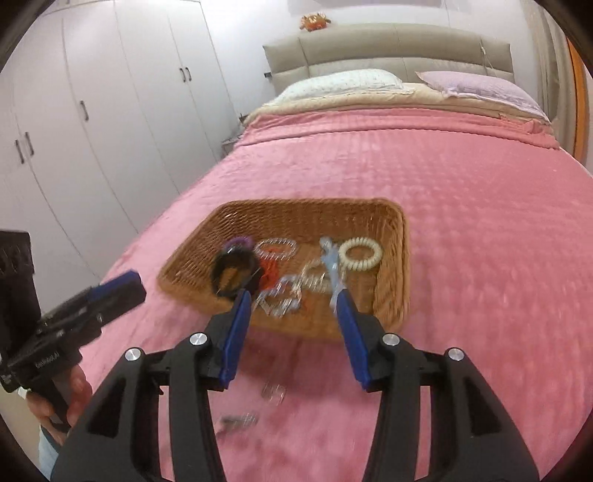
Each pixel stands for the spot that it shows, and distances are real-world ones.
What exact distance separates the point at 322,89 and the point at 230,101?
119.8cm

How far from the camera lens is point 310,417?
0.16m

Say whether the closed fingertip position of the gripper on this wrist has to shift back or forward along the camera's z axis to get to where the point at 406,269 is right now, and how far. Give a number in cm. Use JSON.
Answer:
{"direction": "forward", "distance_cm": 5.4}

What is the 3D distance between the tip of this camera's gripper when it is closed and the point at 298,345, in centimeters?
11.3

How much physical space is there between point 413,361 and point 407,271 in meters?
0.13

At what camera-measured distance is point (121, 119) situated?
2.818 ft

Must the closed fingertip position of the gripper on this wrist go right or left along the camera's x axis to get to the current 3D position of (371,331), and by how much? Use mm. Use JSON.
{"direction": "right", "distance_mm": 30}

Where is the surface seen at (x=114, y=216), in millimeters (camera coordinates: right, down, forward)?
(-958, -132, 926)

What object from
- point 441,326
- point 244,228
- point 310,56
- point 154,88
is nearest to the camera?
point 441,326

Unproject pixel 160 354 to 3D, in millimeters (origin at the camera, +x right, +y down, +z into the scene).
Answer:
(-53, 44, 70)

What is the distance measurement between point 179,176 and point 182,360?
61.25 inches

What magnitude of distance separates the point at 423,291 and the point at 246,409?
0.23 metres

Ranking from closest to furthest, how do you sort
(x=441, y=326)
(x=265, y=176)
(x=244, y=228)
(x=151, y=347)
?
(x=441, y=326), (x=151, y=347), (x=244, y=228), (x=265, y=176)

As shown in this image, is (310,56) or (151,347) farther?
(310,56)

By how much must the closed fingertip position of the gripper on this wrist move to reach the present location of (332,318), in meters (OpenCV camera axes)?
(0.037, 0.042, 0.093)

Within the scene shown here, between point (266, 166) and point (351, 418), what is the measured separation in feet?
2.09

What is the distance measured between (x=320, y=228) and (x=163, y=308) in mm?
265

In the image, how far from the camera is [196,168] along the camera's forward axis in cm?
148.3

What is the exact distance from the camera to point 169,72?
3.489 feet

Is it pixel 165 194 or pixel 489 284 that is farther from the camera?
pixel 165 194

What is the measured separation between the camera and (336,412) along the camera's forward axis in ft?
0.51

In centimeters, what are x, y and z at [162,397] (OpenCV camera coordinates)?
(-15.3, 18.1, 18.4)

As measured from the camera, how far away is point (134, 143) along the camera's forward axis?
0.98 m

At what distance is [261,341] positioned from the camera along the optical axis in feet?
0.75

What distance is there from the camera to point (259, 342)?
229mm

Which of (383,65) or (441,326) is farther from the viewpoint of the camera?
(383,65)

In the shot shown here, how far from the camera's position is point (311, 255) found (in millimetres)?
298
